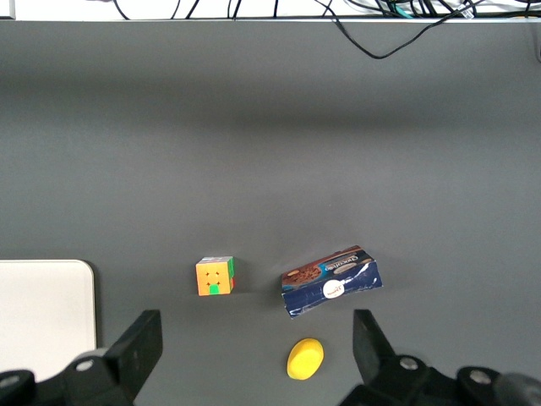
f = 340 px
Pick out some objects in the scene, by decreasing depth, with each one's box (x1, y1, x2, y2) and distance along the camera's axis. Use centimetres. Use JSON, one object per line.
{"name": "yellow lemon", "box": [287, 338, 324, 380], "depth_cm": 61.8}
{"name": "rubik's cube", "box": [196, 256, 234, 296], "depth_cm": 57.6}
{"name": "blue cookie box", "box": [281, 261, 383, 319], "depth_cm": 53.6}

